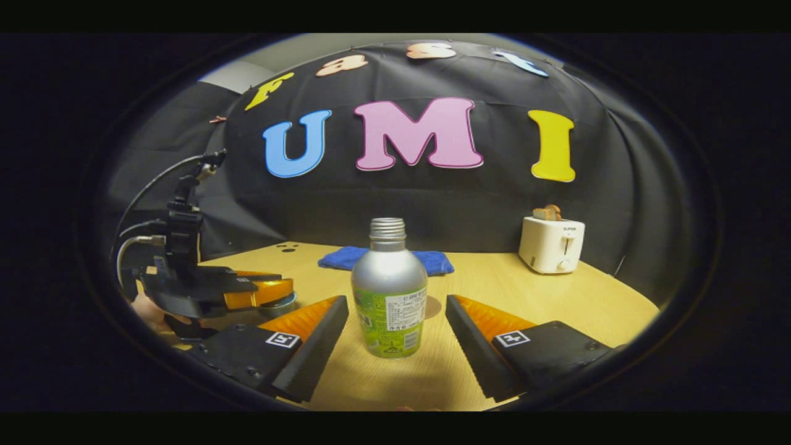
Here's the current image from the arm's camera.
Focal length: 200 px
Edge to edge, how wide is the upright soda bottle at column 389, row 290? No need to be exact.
approx. 7 cm
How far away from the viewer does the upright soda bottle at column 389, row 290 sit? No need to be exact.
approx. 16 cm
